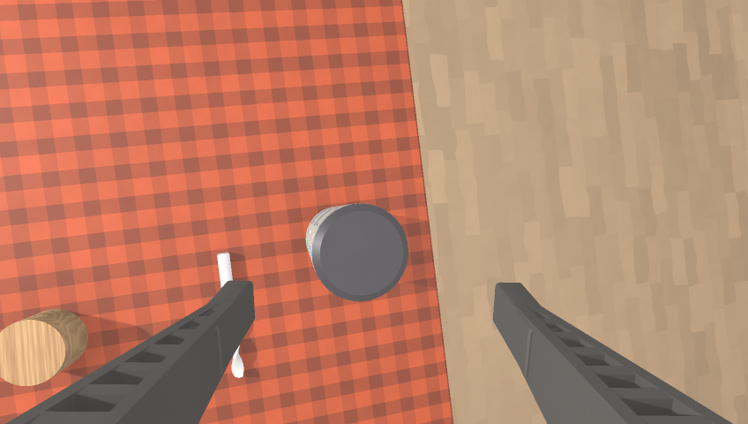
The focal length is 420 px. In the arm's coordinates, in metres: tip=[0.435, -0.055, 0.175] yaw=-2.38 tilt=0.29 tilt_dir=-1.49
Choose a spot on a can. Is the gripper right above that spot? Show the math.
Can: at (357, 250)
Spot straight below the gripper: (342, 265)
Offset right in the image: about 0.008 m
Offset up in the image: about 0.008 m
Image right, in the arm's axes = (cos(yaw), sin(yaw)) = (cos(-2.38), sin(-2.38)) = (-0.724, -0.690)
Image up, in the arm's axes = (-sin(yaw), cos(yaw)) = (0.690, -0.724)
Move = offset right * image right + offset up * image up = 0.008 * (-0.724, -0.690) + 0.008 * (0.690, -0.724) = (0.000, -0.011) m
New position = tip + move = (0.435, -0.055) + (0.000, -0.011) = (0.435, -0.066) m
Distance to move = sqrt(0.000^2 + (-0.011)^2) = 0.011 m
Lined up (within 0.02 m)? 0.011 < 0.02, so yes
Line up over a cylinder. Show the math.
Cylinder: at (41, 346)
Spot straight below the gripper: (342, 265)
Offset right in the image: about -0.194 m
Offset up in the image: about -0.063 m
Image right, in the arm's axes = (cos(yaw), sin(yaw)) = (cos(-2.38), sin(-2.38)) = (-0.724, -0.690)
Image up, in the arm's axes = (-sin(yaw), cos(yaw)) = (0.690, -0.724)
Move = offset right * image right + offset up * image up = -0.194 * (-0.724, -0.690) + (-0.063) * (0.690, -0.724) = (0.097, 0.179) m
New position = tip + move = (0.435, -0.055) + (0.097, 0.179) = (0.532, 0.124) m
Distance to move = sqrt(0.097^2 + 0.179^2) = 0.204 m
Lined up before moving (within 0.02 m)? 0.204 >= 0.02, so no
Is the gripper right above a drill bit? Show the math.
Drill bit: at (223, 277)
Spot straight below the gripper: (342, 265)
Offset right in the image: about -0.079 m
Offset up in the image: about -0.024 m
Image right, in the arm's axes = (cos(yaw), sin(yaw)) = (cos(-2.38), sin(-2.38)) = (-0.724, -0.690)
Image up, in the arm's axes = (-sin(yaw), cos(yaw)) = (0.690, -0.724)
Move = offset right * image right + offset up * image up = -0.079 * (-0.724, -0.690) + (-0.024) * (0.690, -0.724) = (0.041, 0.072) m
New position = tip + move = (0.435, -0.055) + (0.041, 0.072) = (0.476, 0.017) m
Distance to move = sqrt(0.041^2 + 0.072^2) = 0.083 m
Lined up (within 0.02 m)? 0.083 >= 0.02, so no
